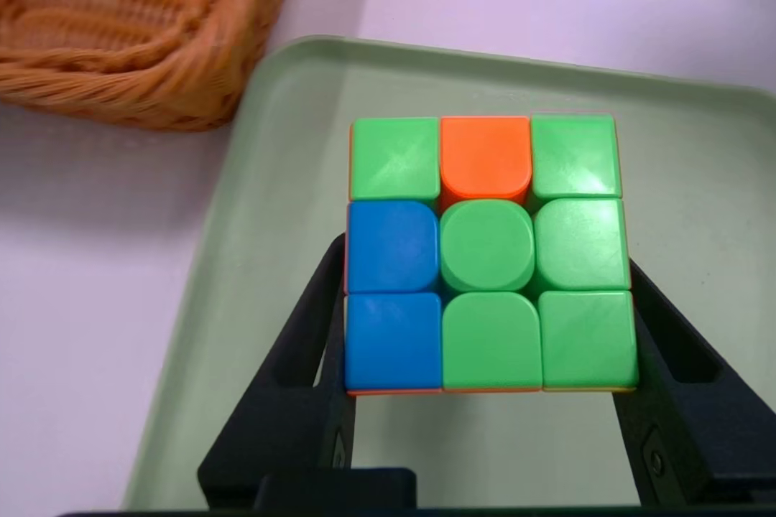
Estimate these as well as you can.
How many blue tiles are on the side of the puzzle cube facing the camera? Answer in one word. Two
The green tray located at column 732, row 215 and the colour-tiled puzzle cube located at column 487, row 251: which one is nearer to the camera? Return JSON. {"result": "colour-tiled puzzle cube"}
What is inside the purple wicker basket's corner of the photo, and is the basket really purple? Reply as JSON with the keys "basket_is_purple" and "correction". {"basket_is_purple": false, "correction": "The wicker basket is orange-brown, not purple, and only part of it is in view, at the top left."}
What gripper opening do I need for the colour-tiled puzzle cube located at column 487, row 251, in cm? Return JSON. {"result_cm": 6.1}
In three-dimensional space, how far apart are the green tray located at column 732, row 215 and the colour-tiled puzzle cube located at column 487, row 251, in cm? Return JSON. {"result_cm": 17.0}
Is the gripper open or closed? The gripper's fingers are apart, closed around the puzzle cube they are holding.
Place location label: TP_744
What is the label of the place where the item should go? The item should go to the place labelled TP_744.
